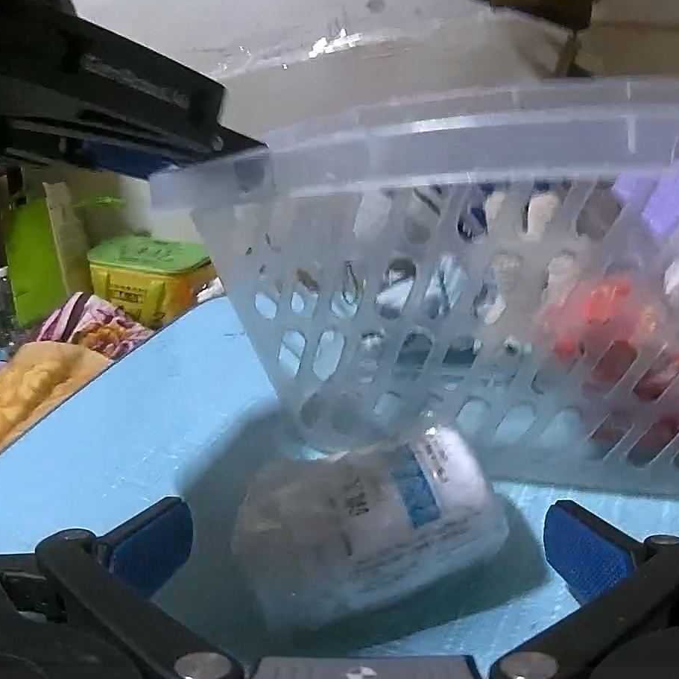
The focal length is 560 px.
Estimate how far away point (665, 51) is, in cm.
77.8
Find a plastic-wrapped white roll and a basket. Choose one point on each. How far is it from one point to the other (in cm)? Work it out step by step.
Plastic-wrapped white roll: at (332, 538), depth ≈ 13.3 cm
Basket: at (647, 285), depth ≈ 12.9 cm
Difference in the image plane ≈ 10.2 cm
Depth difference = 13.3 − 12.9 = 0.4 cm
Straight-line distance = √(difference in the image plane² + depth difference²) = √(10.2² + 0.4²) = 10.2 cm
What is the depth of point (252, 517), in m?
0.136
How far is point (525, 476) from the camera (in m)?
0.191
